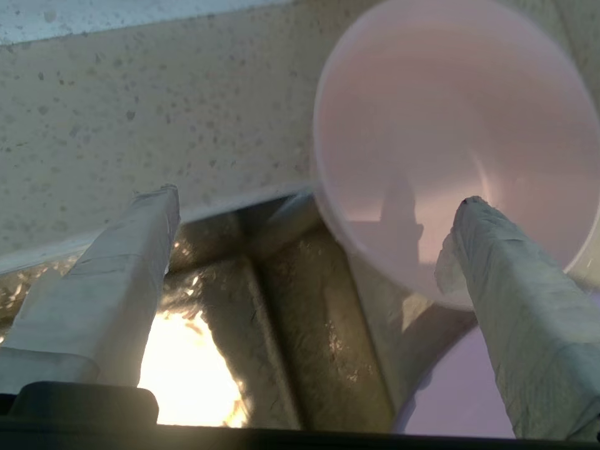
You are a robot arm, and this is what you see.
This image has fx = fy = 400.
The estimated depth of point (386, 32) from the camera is 6.6 in.
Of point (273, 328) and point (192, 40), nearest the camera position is point (192, 40).
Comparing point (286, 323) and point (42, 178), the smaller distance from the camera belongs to point (42, 178).
